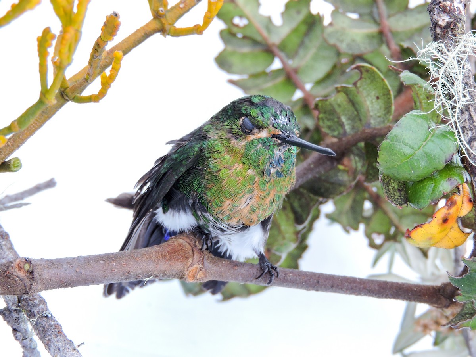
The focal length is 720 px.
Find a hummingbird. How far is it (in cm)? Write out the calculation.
Pixel: (219, 184)
Edge pixels: (105, 294), (294, 116)
Size in pixels = sqrt((294 - 105)**2 + (294 - 116)**2) = 260 px
True size ~ 6.6 cm
Distance = focal length * true size / size in pixels = 720 * 6.6 / 260 = 18.3 cm
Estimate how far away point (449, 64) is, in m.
0.152
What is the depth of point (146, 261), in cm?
15.7
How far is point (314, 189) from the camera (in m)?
0.213
